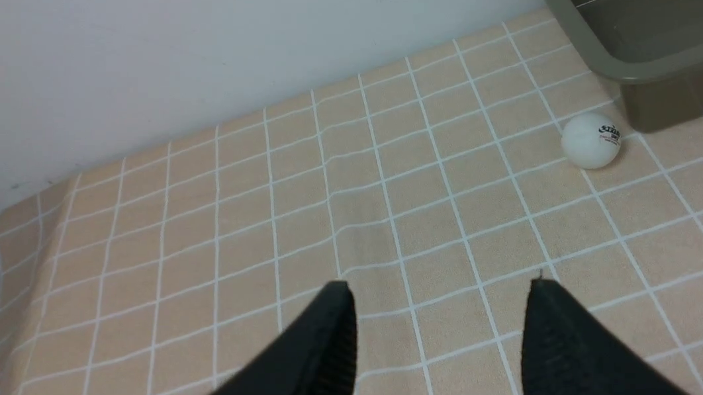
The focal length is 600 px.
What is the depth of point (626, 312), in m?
0.353
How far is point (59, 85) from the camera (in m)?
0.521
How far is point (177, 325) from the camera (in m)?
0.430
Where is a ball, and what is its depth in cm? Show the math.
Location: (590, 132)
Endpoints: (561, 139), (619, 142)
Apparent size = sqrt((619 - 561)^2 + (142 - 139)^2) = 58 px
Physical size ≈ 3.8 cm
Depth = focal length * physical size / apparent size = 600 * 3.8 / 58 = 39.3 cm
